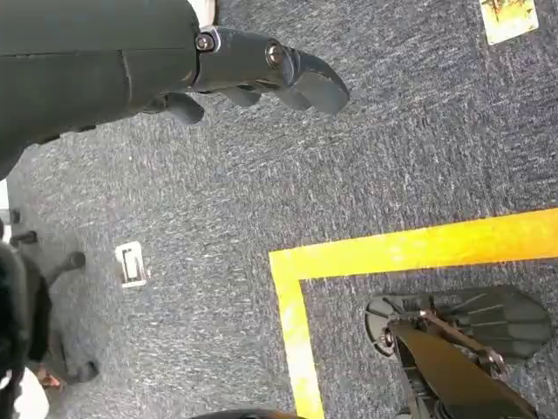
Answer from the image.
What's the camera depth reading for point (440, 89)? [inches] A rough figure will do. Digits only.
22
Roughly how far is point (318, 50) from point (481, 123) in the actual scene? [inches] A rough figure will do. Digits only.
12
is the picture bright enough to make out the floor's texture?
yes, it's well lit
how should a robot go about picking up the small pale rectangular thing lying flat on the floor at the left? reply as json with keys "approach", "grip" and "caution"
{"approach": "come straight down from above with the fingers open", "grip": "pinch it lightly across its narrower sides", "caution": "it lies flat, so avoid pressing hard into the floor"}
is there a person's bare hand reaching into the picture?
no, just a dark robotic hand
